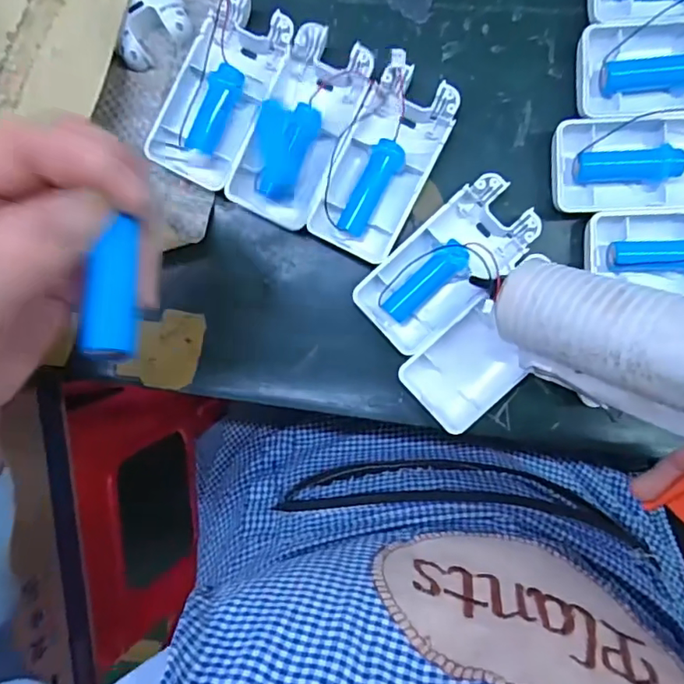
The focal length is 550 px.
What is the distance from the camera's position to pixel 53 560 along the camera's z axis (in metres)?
0.507

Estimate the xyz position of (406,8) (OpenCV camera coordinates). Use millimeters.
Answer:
(33, -170, 279)

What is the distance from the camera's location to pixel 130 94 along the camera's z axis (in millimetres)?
289

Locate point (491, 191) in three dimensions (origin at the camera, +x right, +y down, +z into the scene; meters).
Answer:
(0.074, -0.074, 0.269)

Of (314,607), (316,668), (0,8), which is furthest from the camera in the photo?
(0,8)

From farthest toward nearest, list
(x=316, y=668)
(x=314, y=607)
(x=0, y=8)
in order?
(x=0, y=8), (x=314, y=607), (x=316, y=668)

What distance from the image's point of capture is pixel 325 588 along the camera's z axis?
218 millimetres

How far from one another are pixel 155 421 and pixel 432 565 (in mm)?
570

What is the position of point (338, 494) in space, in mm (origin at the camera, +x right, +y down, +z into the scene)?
(-2, 98, 350)

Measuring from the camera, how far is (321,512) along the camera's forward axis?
340mm

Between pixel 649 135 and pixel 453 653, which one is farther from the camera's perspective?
pixel 649 135

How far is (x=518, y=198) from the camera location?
276 millimetres

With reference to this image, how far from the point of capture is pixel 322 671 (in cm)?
18.1

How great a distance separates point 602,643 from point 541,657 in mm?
36

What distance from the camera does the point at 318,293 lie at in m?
0.288

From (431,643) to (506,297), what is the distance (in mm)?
138

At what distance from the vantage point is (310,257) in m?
0.287

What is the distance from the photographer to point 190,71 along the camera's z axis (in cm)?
27.3

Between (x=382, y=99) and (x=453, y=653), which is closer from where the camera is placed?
(x=453, y=653)

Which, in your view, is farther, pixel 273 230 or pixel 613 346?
pixel 273 230

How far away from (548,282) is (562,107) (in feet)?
0.366

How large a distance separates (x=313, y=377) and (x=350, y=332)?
31mm

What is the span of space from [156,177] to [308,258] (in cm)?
9.1
